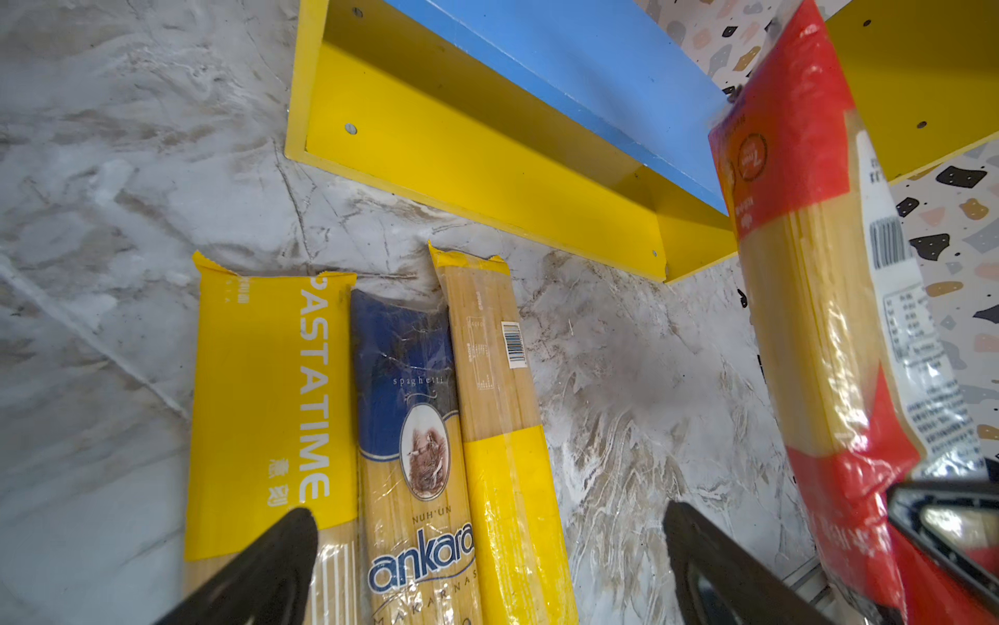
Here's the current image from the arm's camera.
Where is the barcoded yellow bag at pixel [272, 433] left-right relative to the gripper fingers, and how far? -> 11.7cm to the left
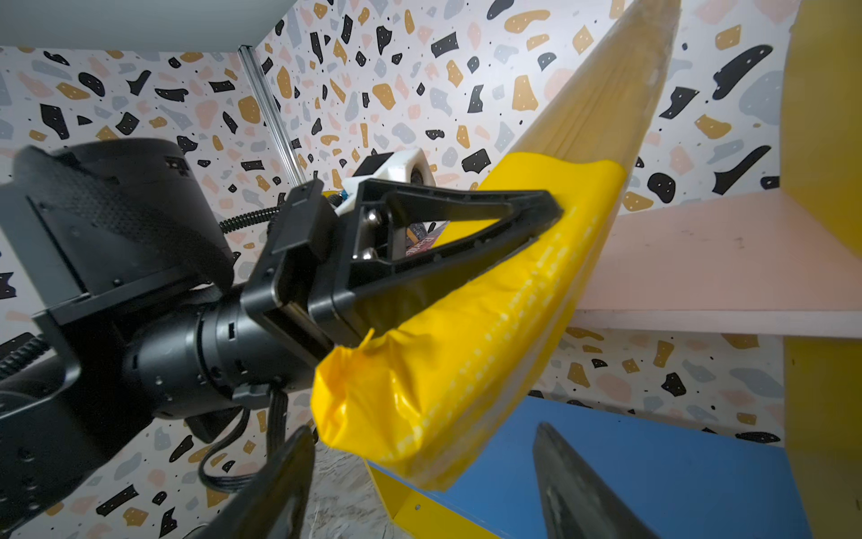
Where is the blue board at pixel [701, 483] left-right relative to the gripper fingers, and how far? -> 29.4cm to the right
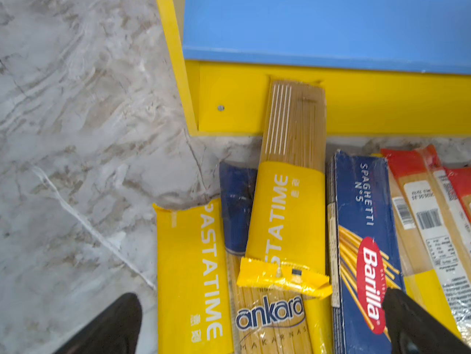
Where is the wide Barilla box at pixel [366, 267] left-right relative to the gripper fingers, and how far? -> 10.9cm to the right
